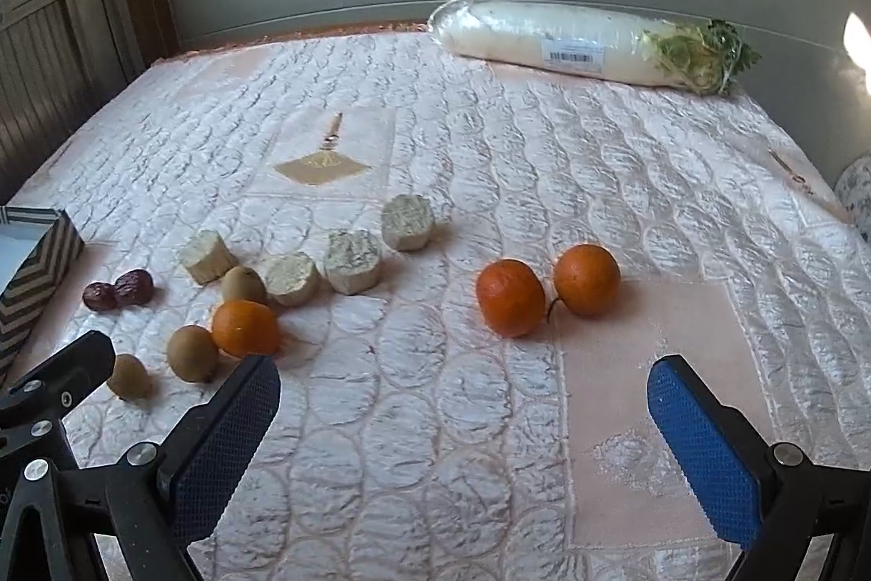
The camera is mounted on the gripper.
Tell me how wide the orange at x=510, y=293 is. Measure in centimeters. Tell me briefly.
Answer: 2.8 centimeters, roughly.
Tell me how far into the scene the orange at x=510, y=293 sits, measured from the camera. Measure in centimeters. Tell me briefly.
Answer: Maybe 18.2 centimeters.
